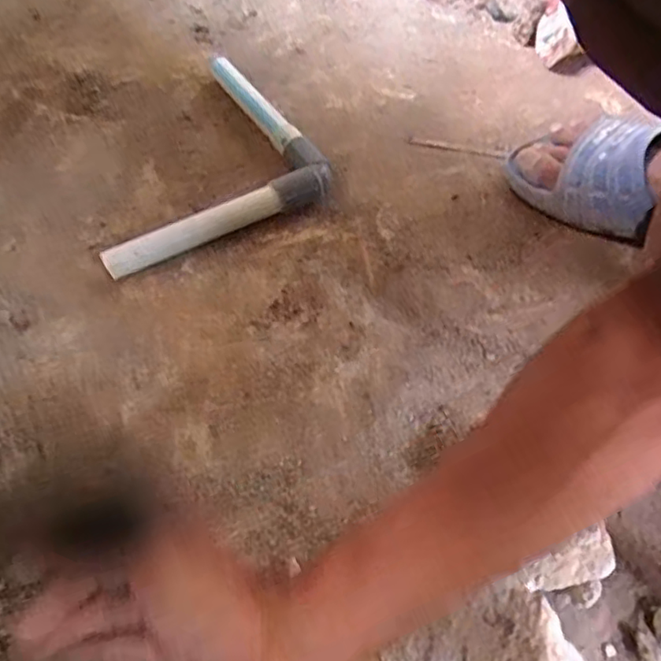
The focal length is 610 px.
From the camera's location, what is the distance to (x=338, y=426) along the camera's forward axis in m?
0.463

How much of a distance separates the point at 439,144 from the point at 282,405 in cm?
34.0

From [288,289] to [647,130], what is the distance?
0.346 meters

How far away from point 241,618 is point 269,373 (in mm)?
240

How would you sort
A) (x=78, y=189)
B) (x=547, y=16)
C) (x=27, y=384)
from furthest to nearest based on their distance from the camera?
1. (x=547, y=16)
2. (x=78, y=189)
3. (x=27, y=384)

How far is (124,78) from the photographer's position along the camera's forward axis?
0.716 meters

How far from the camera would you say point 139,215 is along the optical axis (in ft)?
1.943

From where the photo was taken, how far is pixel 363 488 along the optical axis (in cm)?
43.6

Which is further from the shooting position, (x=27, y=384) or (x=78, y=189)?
(x=78, y=189)

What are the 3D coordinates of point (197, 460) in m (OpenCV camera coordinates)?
(-0.097, 0.094, 0.447)

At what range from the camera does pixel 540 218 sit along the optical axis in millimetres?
584

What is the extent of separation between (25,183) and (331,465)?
435 millimetres

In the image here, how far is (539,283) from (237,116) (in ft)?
1.243

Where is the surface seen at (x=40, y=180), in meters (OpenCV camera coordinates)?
(-0.302, -0.157, 0.624)

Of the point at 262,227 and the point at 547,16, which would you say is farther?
the point at 547,16

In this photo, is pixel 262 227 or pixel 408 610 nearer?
pixel 408 610

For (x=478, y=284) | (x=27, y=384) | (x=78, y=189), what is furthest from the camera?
(x=78, y=189)

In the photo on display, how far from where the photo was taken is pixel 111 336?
0.508 metres

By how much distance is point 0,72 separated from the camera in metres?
0.728

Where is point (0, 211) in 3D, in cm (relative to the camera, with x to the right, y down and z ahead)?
(-32.9, -11.9, 59.6)

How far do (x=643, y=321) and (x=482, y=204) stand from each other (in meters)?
0.316

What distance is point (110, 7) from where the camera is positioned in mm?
790

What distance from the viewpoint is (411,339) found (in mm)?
506
